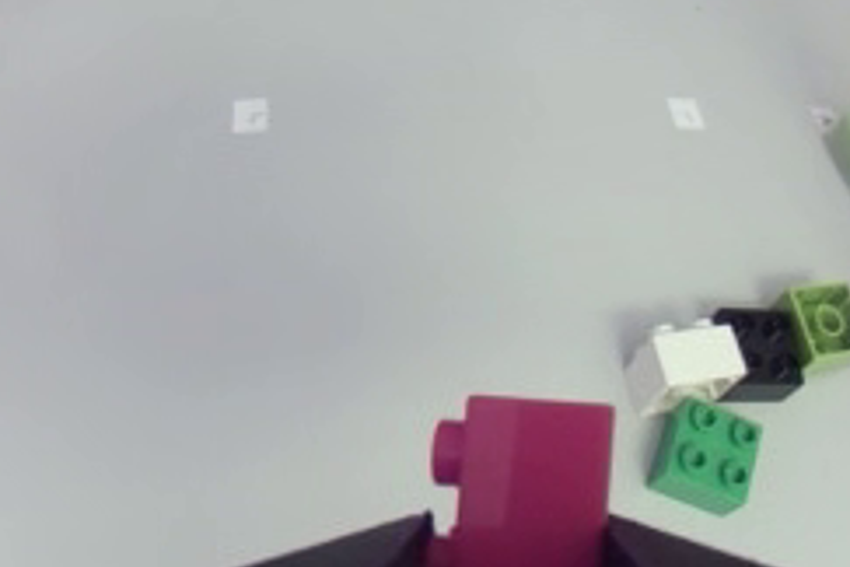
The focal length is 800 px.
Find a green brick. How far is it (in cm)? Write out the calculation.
Location: (708, 456)
Edge pixels: (689, 506), (723, 407)
Size in the image = sqrt((723 - 689)**2 + (506 - 407)**2) = 105 px
True size ~ 3.7 cm
Distance = focal length * true size / size in the image = 800 * 3.7 / 105 = 28.2 cm
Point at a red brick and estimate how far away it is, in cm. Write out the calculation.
Location: (526, 512)
Edge pixels: (455, 516), (605, 526)
Size in the image = sqrt((605 - 455)**2 + (526 - 516)**2) = 150 px
True size ~ 2.0 cm
Distance = focal length * true size / size in the image = 800 * 2.0 / 150 = 10.7 cm
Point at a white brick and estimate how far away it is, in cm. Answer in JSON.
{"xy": [680, 365], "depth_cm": 26.7}
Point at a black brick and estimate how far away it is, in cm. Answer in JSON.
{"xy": [757, 348], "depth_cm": 29.1}
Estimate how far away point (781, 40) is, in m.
0.41
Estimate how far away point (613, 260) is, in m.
0.32
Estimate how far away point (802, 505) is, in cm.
28.6
